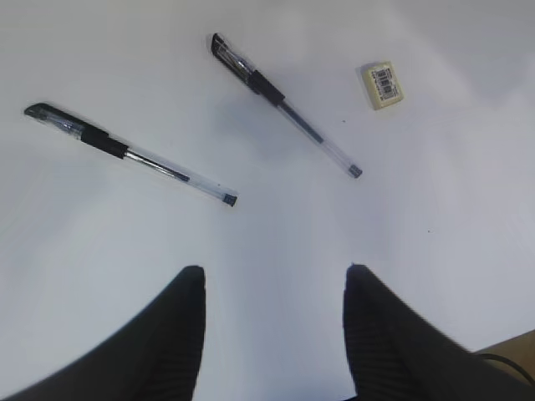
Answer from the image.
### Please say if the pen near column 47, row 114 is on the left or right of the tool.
Left

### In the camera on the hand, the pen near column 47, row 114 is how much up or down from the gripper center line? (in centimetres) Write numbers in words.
Two centimetres up

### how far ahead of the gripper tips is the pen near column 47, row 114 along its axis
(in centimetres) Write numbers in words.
Seventeen centimetres

